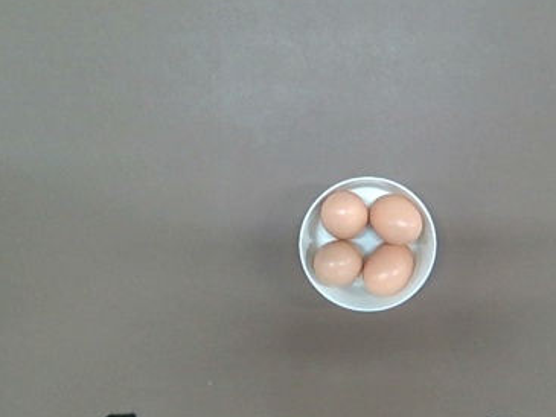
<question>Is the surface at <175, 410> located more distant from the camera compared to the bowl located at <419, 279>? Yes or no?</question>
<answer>yes</answer>
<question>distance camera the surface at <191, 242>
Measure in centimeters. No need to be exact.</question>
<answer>58 centimeters or so.</answer>
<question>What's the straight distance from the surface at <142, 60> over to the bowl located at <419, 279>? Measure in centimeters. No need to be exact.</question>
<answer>Best guess: 32 centimeters.</answer>
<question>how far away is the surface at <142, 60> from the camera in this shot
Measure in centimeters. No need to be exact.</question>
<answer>It's about 56 centimeters away.</answer>
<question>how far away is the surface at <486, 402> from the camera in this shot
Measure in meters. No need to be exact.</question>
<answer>That's 0.56 meters.</answer>
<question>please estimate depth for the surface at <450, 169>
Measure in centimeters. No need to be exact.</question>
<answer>It's roughly 54 centimeters from the lens.</answer>
